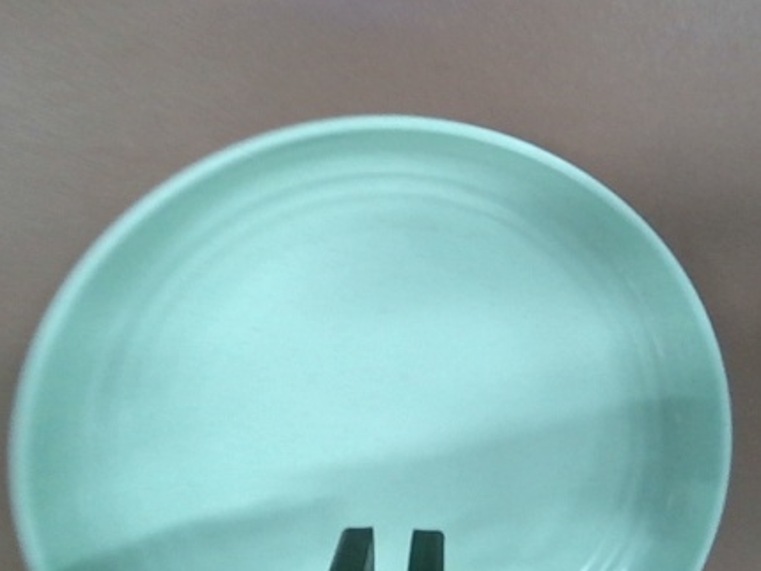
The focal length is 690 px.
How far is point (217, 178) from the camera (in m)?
0.173
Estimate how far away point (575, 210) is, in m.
0.187
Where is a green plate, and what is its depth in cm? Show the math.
Location: (398, 325)
Edge pixels: (20, 385), (724, 385)
Apparent size = 724 - 20 = 704 px
Physical size ~ 19.2 cm
Distance from the camera = focal length * physical size / apparent size = 690 * 19.2 / 704 = 18.8 cm
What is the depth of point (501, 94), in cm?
19.7
